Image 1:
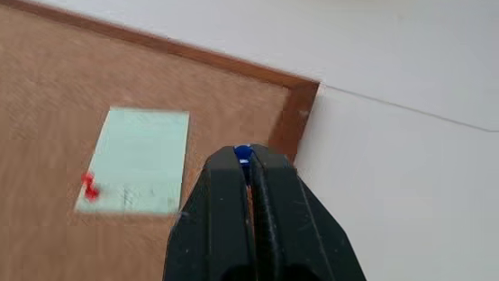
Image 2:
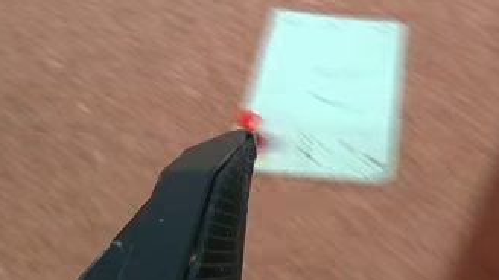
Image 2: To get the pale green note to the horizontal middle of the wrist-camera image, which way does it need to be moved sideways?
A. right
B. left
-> B. left
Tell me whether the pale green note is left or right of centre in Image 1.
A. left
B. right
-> A. left
